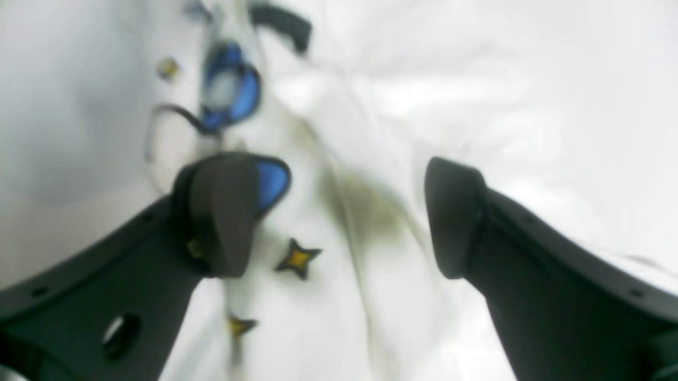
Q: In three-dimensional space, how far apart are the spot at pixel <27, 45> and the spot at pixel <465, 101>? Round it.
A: Roughly 30cm
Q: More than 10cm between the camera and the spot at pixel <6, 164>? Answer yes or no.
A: Yes
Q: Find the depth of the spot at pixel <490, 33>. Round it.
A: Roughly 23cm
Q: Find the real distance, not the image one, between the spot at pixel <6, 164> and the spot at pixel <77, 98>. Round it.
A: Roughly 6cm
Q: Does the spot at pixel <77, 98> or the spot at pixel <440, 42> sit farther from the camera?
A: The spot at pixel <440, 42>
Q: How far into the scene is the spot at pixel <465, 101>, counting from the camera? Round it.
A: Roughly 22cm
